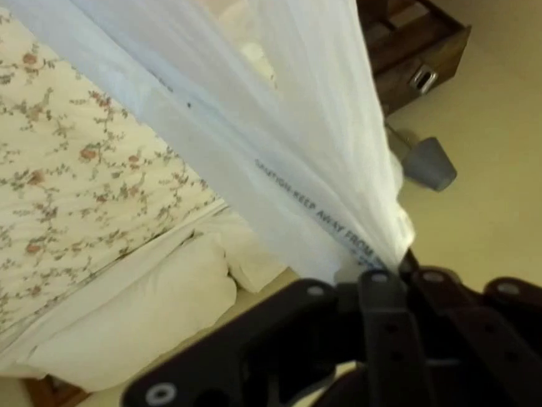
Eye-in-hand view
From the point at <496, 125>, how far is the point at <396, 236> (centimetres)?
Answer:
Looks like 234.6 centimetres.
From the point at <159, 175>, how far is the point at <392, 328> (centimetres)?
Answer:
Looks like 122.7 centimetres.
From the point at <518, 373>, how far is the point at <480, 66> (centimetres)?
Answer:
Looks like 272.0 centimetres.
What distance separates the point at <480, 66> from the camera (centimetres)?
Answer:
About 244.1 centimetres.
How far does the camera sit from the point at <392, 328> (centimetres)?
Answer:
Around 9.6 centimetres.
